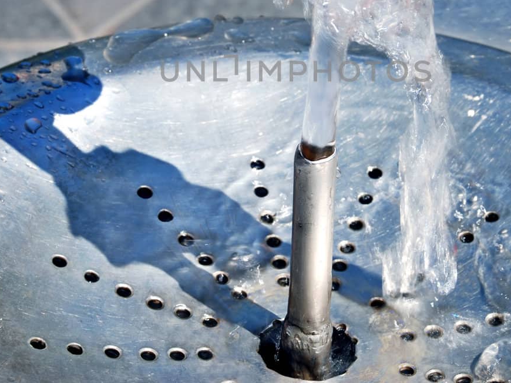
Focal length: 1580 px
(1) How long is the fountain nozzle, as best you can tell? In mm, please. Leave out the unit.
Solution: 85
(2) Judging by the image, how wide do you think the fountain nozzle is? In mm, please. Leave out the unit.
Solution: 15
(3) how far away is the fountain nozzle from the camera in this shot
In mm, please. Leave out the unit.
Solution: 581
